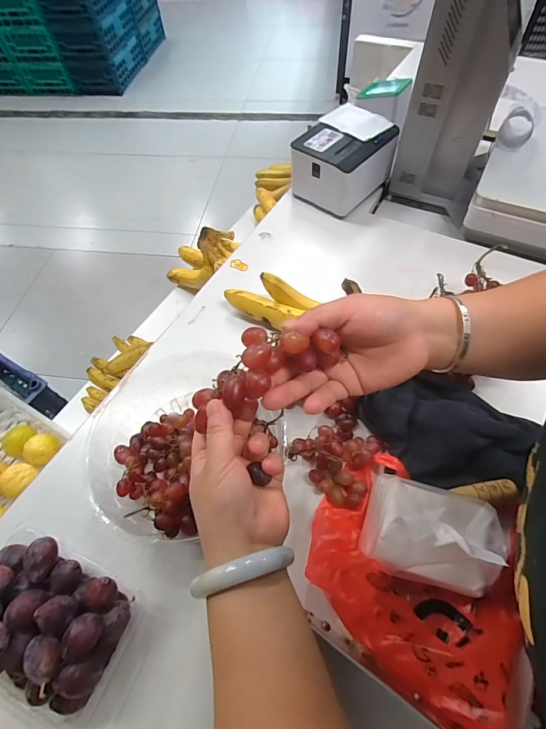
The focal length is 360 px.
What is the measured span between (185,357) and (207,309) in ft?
0.539

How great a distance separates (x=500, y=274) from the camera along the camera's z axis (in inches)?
24.98

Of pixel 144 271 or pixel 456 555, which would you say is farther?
pixel 144 271

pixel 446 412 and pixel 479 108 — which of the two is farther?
pixel 479 108

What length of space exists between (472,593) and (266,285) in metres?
0.468

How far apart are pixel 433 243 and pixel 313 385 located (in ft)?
1.730

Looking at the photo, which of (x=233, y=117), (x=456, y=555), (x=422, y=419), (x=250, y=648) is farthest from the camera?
(x=233, y=117)

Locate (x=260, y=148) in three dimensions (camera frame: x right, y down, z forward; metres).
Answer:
(-0.078, -1.312, 2.166)

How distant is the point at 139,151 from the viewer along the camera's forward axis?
224.0cm

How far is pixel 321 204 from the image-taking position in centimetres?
72.4

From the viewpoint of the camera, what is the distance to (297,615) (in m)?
0.224

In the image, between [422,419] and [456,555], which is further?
[422,419]

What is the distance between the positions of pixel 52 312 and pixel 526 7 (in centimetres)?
262.1

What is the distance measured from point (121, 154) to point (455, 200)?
225.4 cm

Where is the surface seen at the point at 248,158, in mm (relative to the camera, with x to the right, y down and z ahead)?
(-146, -1243, 2160)

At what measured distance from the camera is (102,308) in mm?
1792

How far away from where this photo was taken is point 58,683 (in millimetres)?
313

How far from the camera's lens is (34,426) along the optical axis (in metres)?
0.673

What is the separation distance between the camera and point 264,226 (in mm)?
725

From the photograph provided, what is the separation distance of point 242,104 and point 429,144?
2.094 m

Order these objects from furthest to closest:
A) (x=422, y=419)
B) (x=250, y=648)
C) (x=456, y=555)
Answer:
(x=422, y=419) > (x=456, y=555) > (x=250, y=648)

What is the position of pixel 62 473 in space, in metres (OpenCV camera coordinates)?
(-0.292, 0.151, 0.495)

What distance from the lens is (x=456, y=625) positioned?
1.201 ft
